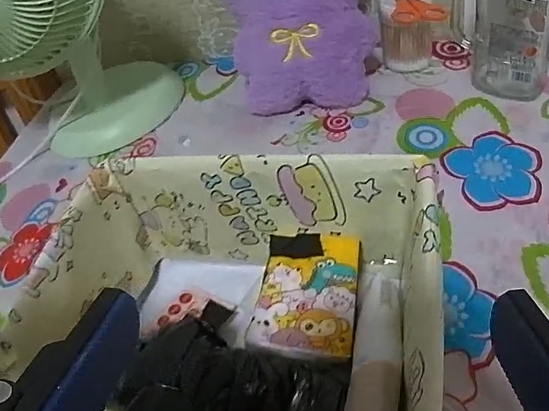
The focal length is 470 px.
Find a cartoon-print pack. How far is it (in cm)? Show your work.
Location: (310, 299)
Edges: (260, 289), (356, 300)
Apparent span = sqrt((356 - 260)^2 + (300 - 289)^2) = 97 px
Actual span: about 4.8 cm
Distance = focal length * actual span / apparent span = 470 * 4.8 / 97 = 23.3 cm
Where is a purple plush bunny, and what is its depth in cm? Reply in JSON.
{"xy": [299, 11], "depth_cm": 40.6}
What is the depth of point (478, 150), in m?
0.375
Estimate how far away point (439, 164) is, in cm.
36.8
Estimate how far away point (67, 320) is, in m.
0.215
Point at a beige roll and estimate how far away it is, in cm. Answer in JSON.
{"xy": [371, 398], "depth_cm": 17.1}
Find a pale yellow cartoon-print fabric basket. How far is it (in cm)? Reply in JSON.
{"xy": [424, 254], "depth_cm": 18.8}
